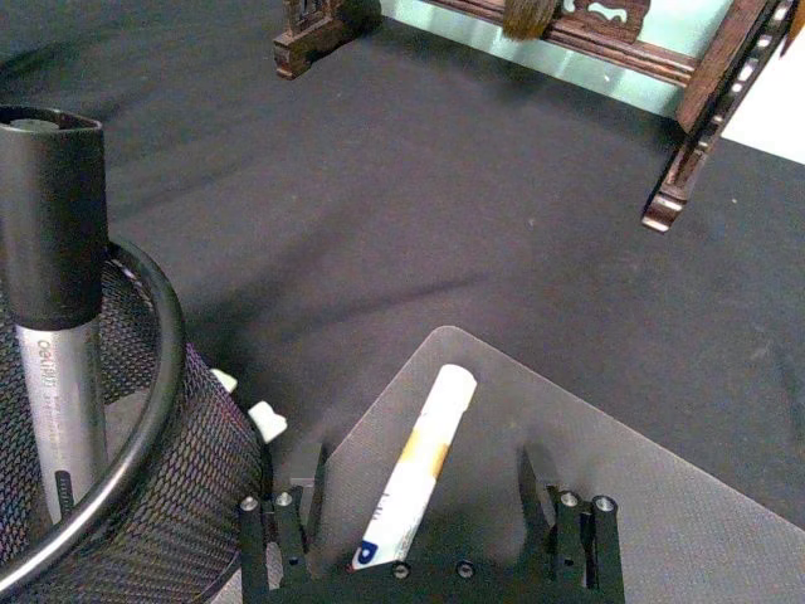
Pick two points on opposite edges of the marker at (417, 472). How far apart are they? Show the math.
Physical size ≈ 1.5 cm
Edge pixels: (395, 463), (436, 480)
Size in pixels = √((436 − 395)² + (480 − 463)²) = 44 px
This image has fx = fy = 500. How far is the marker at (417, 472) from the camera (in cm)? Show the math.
Depth = focal length × physical size / size in pixels = 500 × 1.5 / 44 = 17.0 cm
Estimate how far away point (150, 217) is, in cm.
25.6
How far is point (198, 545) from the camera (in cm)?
13.5
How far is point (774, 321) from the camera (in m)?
0.218
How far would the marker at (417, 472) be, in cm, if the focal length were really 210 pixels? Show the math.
Depth = focal length × physical size / size in pixels = 210 × 1.5 / 44 = 7.2 cm
